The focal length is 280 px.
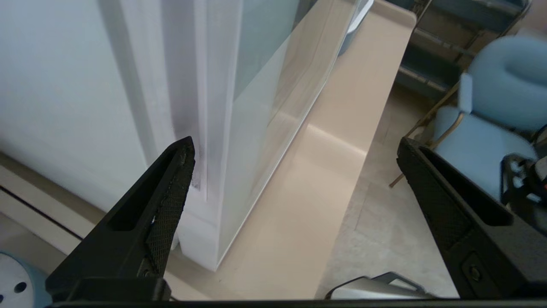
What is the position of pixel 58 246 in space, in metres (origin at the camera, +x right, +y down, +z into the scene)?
(-0.209, 0.086, 0.266)

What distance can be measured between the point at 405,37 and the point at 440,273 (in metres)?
1.16

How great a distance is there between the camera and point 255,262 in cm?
31.7

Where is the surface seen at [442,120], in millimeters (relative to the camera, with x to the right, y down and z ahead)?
(812, -174, 1334)

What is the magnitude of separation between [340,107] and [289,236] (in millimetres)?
277

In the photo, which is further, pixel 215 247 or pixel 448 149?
pixel 448 149

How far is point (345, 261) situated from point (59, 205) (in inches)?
46.48

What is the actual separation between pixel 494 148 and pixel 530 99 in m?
0.29

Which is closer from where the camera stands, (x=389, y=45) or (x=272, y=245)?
(x=272, y=245)

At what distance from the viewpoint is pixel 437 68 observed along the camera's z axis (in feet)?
6.58

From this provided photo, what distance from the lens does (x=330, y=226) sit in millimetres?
363

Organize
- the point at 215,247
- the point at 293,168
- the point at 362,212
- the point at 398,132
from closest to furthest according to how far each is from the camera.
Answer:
the point at 215,247
the point at 293,168
the point at 362,212
the point at 398,132

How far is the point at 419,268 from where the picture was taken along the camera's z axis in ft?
4.36

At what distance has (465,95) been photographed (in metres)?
1.26

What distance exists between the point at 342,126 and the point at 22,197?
441mm

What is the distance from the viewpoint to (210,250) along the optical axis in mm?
247

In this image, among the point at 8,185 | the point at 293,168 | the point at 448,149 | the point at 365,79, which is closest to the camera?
the point at 8,185

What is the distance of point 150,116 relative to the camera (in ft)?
0.43

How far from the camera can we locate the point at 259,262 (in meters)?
0.32

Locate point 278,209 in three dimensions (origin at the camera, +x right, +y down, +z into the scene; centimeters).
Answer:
(0.6, 6.9, 36.4)

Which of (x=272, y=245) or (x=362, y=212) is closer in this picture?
(x=272, y=245)

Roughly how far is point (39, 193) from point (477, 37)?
2.37 meters

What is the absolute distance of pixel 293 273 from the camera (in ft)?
1.04
